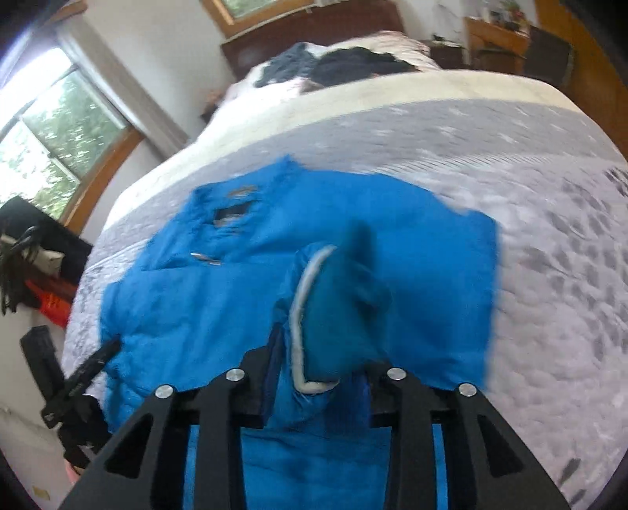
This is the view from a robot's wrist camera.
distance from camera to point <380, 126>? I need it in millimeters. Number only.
293
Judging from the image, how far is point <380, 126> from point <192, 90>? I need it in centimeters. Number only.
290.3
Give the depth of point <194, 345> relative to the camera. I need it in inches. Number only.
7.6
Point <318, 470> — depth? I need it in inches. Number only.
4.9
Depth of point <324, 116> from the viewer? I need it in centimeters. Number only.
35.7
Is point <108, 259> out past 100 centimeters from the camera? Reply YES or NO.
NO.
